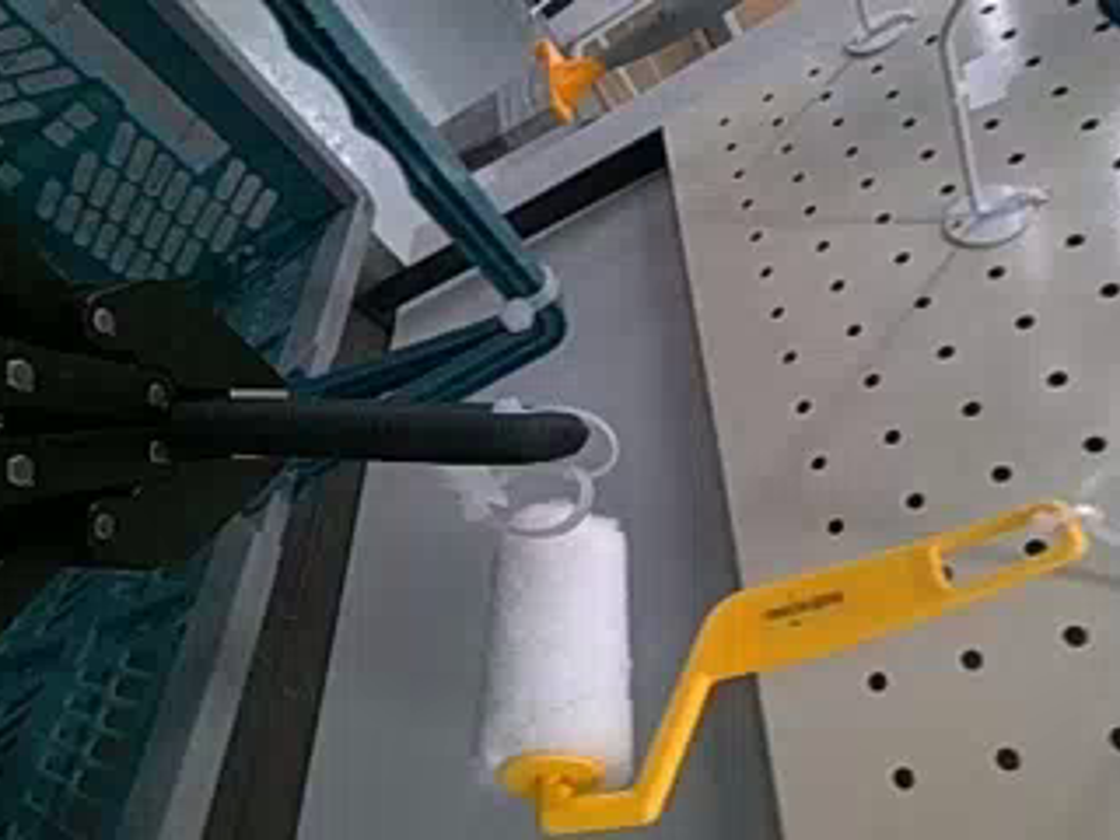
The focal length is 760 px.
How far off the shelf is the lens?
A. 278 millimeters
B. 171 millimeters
A. 278 millimeters
